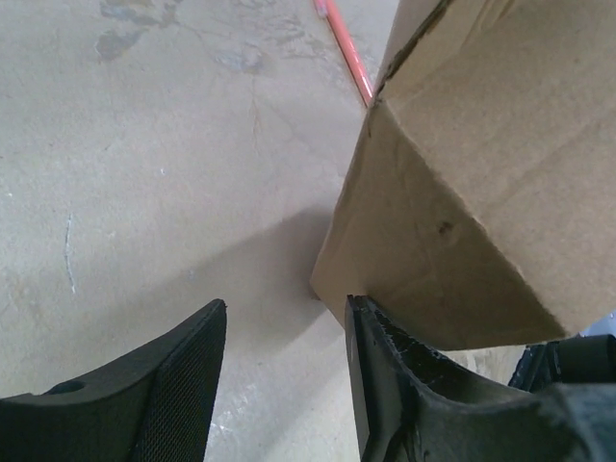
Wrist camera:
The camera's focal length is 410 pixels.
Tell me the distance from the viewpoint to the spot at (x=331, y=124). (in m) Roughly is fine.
0.34 m

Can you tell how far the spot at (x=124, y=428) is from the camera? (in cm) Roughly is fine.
6 cm

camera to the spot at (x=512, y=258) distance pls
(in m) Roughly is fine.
0.08 m

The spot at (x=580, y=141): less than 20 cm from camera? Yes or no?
yes

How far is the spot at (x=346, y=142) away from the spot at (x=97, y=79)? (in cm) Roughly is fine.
19 cm

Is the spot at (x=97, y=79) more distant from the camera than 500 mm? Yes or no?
no

